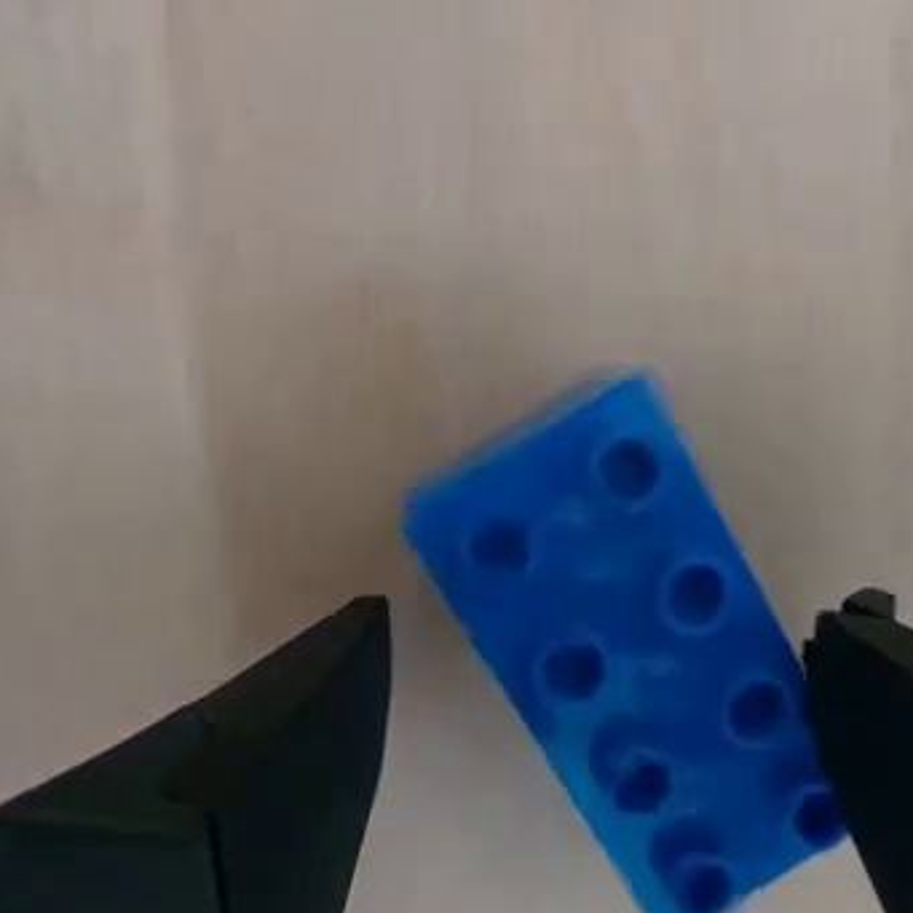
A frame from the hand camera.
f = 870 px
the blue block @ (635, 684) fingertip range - 0.5 inches
